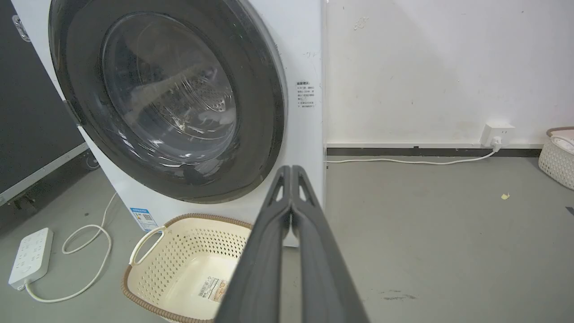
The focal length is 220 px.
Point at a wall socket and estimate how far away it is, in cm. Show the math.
Pixel: (497, 129)
Edges: (482, 134), (514, 134)
Span in the image = 514 - 482 = 32 px
True span ≈ 12.1 cm
Distance from the camera = focal length × true span / span in the image = 220 × 12.1 / 32 = 83.2 cm
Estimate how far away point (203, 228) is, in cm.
63.2
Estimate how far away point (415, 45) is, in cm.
76.9
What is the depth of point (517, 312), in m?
0.458
